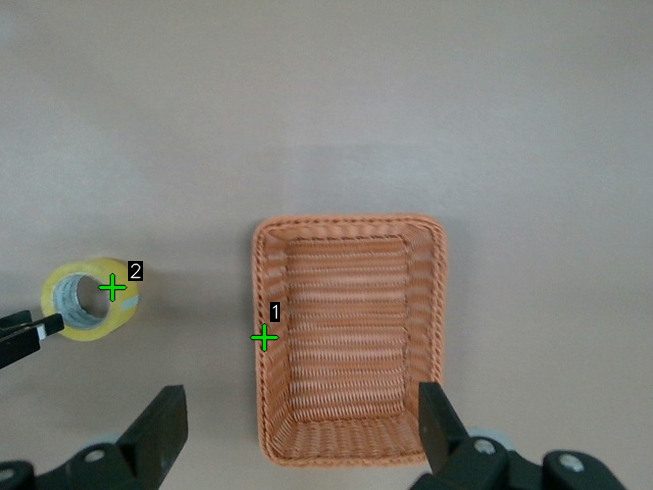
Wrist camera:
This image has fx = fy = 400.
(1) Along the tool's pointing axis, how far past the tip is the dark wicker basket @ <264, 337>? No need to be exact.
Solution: 342mm
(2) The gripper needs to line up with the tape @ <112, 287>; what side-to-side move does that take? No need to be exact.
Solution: left: 272mm
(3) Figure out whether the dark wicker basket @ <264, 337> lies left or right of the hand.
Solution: left
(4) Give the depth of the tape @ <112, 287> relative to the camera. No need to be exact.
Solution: 519mm
